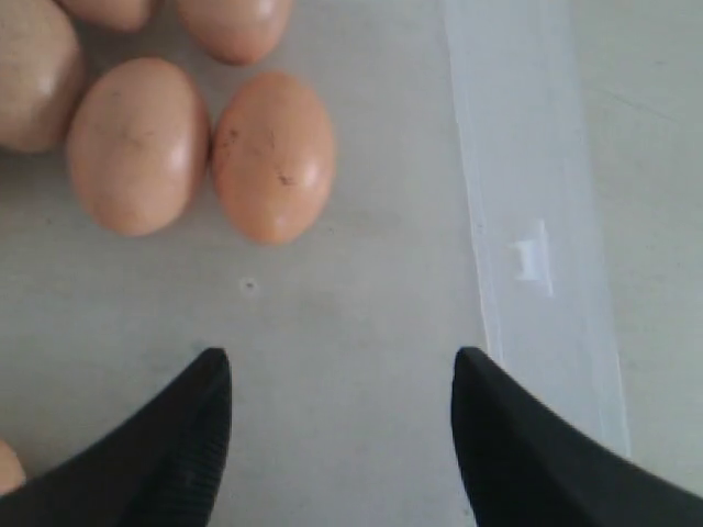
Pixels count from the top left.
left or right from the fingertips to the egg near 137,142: left
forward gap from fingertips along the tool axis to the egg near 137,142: 6.5cm
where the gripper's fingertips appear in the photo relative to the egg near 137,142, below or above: below
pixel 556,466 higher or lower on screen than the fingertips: lower
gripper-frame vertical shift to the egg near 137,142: up: 4.2cm
